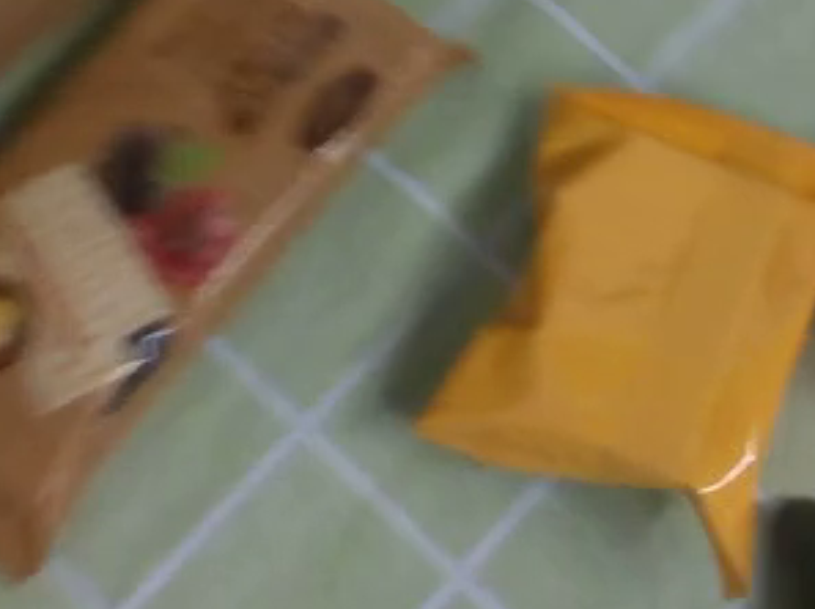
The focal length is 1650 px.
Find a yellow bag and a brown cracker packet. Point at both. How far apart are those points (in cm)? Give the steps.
Yellow bag: at (635, 366), depth ≈ 30.2 cm
Brown cracker packet: at (256, 69), depth ≈ 33.6 cm
Offset across the image ≈ 9.2 cm
Depth offset = 33.6 − 30.2 = 3.4 cm
Total distance = √(offset across the image² + depth offset²) = √(9.2² + 3.4²) = 9.8 cm
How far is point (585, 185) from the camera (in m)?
0.320
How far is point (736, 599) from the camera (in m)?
0.315
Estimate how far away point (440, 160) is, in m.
0.351
